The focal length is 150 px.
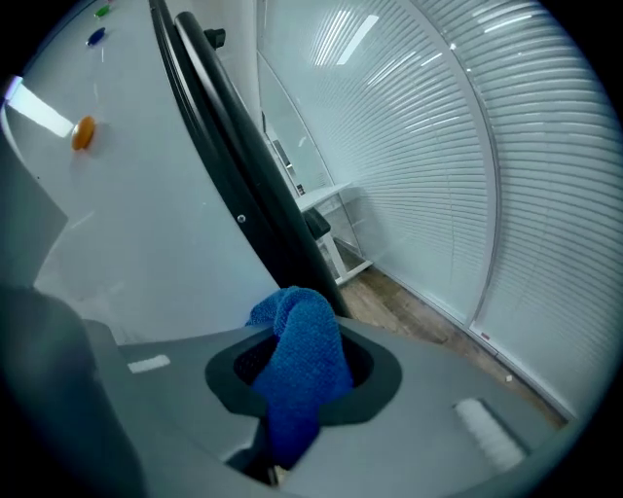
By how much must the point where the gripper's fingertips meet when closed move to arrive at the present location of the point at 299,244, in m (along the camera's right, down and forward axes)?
(-0.001, -0.054, -0.012)

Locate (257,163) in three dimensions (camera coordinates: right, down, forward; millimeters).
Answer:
(-31, -48, 77)

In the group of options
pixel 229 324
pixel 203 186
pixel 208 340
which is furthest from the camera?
pixel 229 324

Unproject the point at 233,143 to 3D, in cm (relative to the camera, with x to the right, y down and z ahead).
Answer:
(-4.7, -6.1, 7.2)

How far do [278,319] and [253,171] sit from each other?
9.0 centimetres

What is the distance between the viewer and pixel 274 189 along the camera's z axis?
0.272 ft

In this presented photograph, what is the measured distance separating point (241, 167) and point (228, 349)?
0.098 m

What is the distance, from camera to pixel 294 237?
9.3cm

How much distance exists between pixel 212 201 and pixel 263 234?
0.132 ft

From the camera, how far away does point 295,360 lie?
2.29 inches

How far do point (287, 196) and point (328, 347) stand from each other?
0.284ft

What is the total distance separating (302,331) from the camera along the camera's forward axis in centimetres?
6.9

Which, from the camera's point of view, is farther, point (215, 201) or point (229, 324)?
point (229, 324)

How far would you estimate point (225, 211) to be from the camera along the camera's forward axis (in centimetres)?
8.6

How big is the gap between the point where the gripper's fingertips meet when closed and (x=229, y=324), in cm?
7.0

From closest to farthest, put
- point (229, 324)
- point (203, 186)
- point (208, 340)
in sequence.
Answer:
1. point (208, 340)
2. point (203, 186)
3. point (229, 324)

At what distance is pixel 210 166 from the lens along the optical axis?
0.076 meters

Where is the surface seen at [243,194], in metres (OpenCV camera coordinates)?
(-0.041, -0.032, 0.083)

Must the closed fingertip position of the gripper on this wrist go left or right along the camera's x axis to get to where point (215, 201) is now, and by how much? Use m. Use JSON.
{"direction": "left", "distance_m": 0.054}

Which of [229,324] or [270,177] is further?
[229,324]

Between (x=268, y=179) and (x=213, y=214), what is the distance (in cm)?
4.3

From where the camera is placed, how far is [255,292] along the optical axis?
10.2 cm

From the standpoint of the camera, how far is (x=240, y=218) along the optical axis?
0.088m

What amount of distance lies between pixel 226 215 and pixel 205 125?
6.2 centimetres

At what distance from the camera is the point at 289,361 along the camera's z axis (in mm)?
58

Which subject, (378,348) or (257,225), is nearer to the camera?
(378,348)
